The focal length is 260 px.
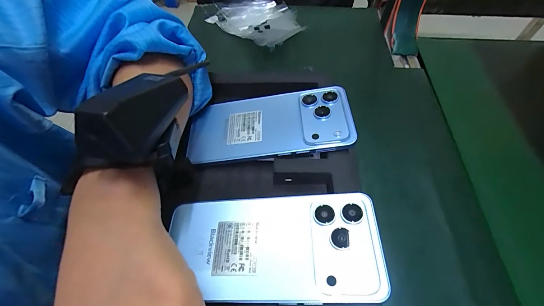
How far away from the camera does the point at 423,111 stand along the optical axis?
35.0 cm

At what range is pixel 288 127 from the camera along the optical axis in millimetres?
258

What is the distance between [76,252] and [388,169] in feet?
0.976

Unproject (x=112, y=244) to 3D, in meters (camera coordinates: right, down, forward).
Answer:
(-0.080, 0.046, 0.132)

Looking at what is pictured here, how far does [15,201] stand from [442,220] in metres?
0.371

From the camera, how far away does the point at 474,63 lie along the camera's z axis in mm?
495

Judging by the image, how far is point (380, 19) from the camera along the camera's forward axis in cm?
47.6

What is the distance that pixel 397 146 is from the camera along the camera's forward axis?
1.067 feet

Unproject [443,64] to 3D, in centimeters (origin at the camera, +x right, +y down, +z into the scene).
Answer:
(33.4, -17.1, 51.0)

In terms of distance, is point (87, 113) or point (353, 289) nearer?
point (87, 113)

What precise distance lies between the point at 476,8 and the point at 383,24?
0.217 m

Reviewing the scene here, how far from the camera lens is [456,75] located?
523mm

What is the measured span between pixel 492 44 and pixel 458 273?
1.406ft

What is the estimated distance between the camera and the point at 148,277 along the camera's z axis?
0.128 metres

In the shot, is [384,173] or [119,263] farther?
[384,173]

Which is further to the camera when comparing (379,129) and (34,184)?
(379,129)

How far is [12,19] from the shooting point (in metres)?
0.175

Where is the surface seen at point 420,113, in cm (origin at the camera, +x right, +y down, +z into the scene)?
(19.6, -5.2, 34.8)

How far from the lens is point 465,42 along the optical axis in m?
0.465

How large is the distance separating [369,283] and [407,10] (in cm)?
43.8

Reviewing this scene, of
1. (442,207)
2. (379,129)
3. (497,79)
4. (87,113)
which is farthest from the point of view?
(497,79)

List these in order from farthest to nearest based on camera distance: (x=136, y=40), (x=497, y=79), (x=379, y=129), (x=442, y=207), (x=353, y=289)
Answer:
(x=497, y=79) > (x=379, y=129) > (x=442, y=207) > (x=136, y=40) > (x=353, y=289)

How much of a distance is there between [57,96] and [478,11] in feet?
2.327
